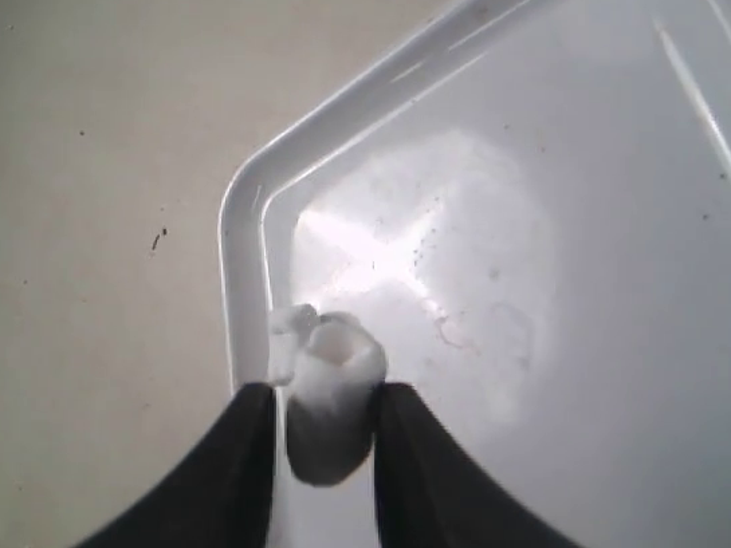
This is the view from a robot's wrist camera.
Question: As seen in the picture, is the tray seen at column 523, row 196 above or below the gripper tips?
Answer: above

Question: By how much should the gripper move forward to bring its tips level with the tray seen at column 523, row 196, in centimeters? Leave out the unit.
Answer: 7.5

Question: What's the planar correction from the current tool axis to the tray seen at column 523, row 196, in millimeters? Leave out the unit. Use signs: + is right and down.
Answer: 55, -23

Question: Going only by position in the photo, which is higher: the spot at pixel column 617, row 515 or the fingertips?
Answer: the fingertips

